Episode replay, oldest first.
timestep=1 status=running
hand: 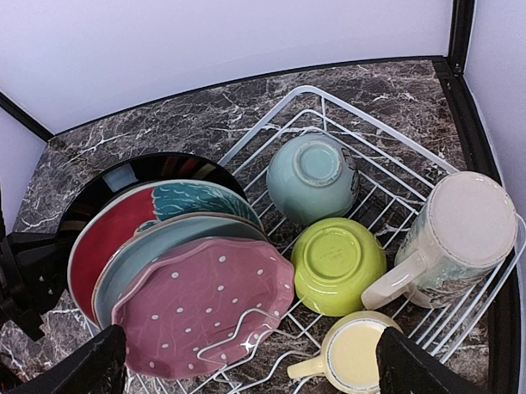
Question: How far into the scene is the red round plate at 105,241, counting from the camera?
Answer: About 226 mm.

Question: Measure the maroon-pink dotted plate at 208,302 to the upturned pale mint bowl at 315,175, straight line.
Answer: It's about 170 mm.

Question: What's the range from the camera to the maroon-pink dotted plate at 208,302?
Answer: It's about 261 mm away.

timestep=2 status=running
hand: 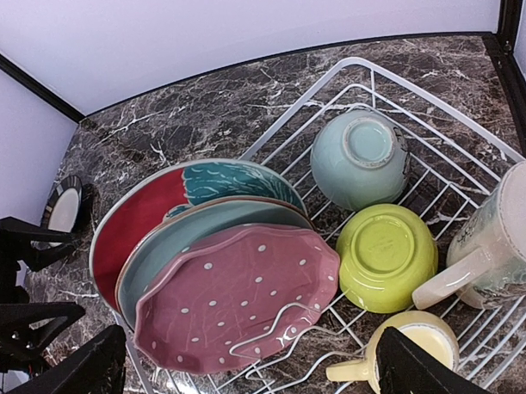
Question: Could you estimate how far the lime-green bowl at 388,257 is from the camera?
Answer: About 242 mm.

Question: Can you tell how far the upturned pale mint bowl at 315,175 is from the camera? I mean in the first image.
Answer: 314 mm from the camera.

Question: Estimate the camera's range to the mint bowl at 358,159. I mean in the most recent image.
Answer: About 270 mm.

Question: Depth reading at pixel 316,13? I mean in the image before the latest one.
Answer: It's roughly 441 mm from the lens.

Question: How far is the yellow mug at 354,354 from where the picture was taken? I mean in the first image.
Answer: It's about 188 mm away.

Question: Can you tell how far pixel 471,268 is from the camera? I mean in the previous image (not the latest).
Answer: Roughly 158 mm from the viewpoint.

